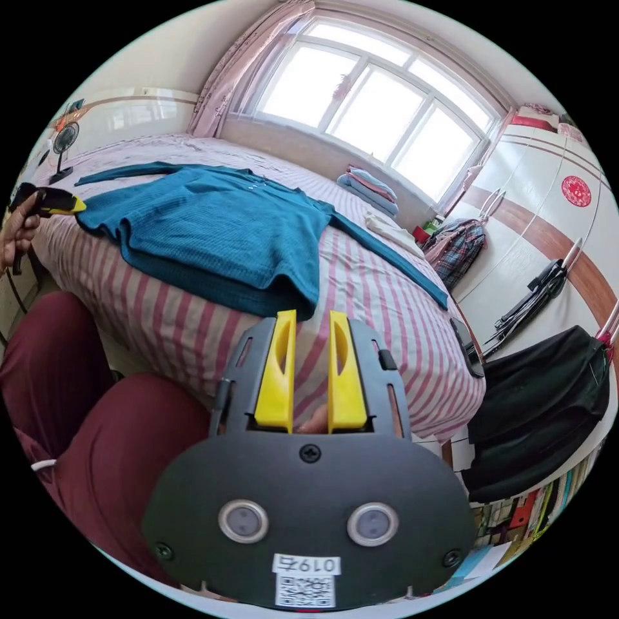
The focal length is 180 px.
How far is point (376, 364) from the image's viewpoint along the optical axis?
0.079 metres

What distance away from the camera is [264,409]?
6.1 cm

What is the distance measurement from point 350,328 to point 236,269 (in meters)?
0.151

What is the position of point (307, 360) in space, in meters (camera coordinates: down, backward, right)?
(0.054, -0.200, -0.005)

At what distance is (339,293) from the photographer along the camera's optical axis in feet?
0.864

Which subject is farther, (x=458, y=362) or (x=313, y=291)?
(x=458, y=362)

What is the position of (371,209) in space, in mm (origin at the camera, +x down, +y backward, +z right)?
(-665, -1019, 384)

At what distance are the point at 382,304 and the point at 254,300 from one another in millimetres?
206

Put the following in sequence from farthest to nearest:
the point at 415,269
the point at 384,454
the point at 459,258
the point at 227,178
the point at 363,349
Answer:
the point at 459,258 → the point at 415,269 → the point at 227,178 → the point at 363,349 → the point at 384,454

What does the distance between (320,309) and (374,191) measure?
4.793 feet

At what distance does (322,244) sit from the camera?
0.359 meters

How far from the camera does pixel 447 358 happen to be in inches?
10.96

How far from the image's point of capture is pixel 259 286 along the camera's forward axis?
192 mm

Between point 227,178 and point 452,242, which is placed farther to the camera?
point 452,242

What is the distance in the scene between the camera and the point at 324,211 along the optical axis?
0.513 m

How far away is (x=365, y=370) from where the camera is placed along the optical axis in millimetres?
76

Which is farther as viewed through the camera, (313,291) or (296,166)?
(296,166)

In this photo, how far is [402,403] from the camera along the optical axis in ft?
0.208

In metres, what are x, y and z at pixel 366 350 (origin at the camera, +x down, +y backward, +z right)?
(0.018, -0.086, 0.027)

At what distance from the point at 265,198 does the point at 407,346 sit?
468mm

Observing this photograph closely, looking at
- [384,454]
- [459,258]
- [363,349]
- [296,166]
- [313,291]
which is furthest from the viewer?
[296,166]

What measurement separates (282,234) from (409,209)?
76.75 inches

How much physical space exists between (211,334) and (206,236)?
12.7 cm
